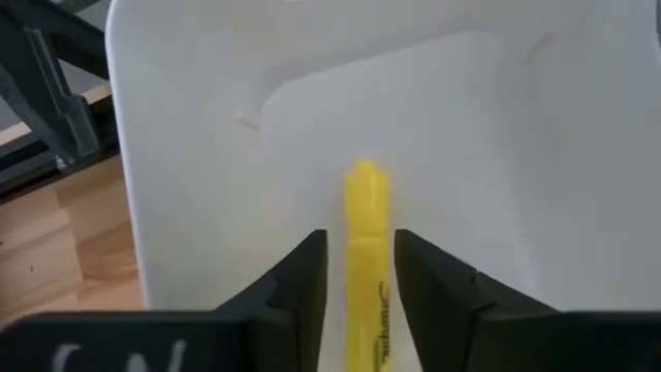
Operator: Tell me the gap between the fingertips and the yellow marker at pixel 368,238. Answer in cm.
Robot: 0.7 centimeters
